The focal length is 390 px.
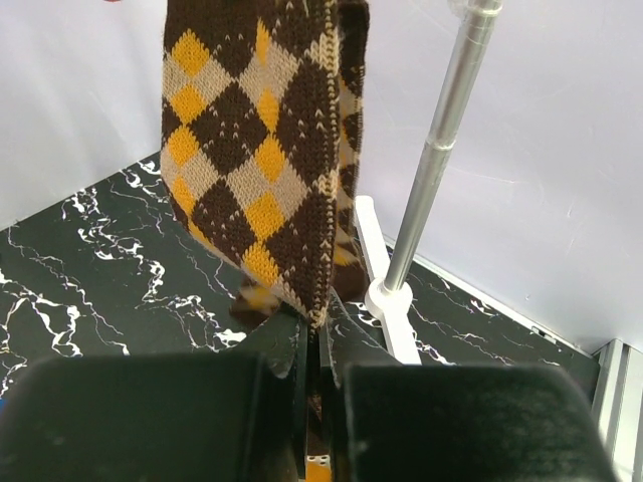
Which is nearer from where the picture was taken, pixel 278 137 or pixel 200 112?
pixel 278 137

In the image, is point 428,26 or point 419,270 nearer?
point 428,26

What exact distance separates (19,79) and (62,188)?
16.0cm

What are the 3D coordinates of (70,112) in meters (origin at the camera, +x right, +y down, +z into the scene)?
(-0.341, -0.178, 0.524)

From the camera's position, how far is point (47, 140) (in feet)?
1.70

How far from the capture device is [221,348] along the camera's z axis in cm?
45.5

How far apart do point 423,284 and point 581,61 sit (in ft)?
1.02

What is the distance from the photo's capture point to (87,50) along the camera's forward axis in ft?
1.64

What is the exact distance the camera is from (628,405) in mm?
465

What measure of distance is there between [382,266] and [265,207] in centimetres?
44.4

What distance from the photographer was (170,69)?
127 mm

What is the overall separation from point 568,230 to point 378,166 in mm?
267

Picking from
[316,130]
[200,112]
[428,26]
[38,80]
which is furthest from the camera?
[38,80]

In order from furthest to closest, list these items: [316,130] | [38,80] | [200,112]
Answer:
[38,80], [200,112], [316,130]

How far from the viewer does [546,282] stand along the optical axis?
1.765 ft

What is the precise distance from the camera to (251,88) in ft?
0.34

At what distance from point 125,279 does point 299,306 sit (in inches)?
18.49

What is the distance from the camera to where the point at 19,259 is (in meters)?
0.50

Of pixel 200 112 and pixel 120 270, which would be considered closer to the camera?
pixel 200 112

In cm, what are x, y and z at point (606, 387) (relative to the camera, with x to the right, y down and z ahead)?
(35.1, 17.6, 47.9)

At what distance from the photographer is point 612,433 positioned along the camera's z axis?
441 mm

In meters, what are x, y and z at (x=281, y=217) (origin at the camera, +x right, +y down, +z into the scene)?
(-0.011, -0.007, 0.100)
